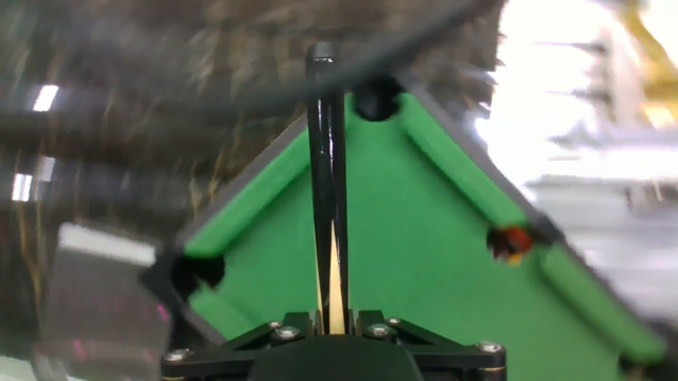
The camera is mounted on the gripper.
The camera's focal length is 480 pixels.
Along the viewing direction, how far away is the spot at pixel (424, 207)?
The camera is 34.8 centimetres from the spot at pixel (424, 207).
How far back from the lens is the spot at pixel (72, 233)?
Maybe 39.9 centimetres.
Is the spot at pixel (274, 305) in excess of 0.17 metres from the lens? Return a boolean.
true
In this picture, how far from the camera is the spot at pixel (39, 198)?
39.9 centimetres.
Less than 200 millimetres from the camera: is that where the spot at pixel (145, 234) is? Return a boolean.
false
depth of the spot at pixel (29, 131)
39.1 centimetres, roughly.
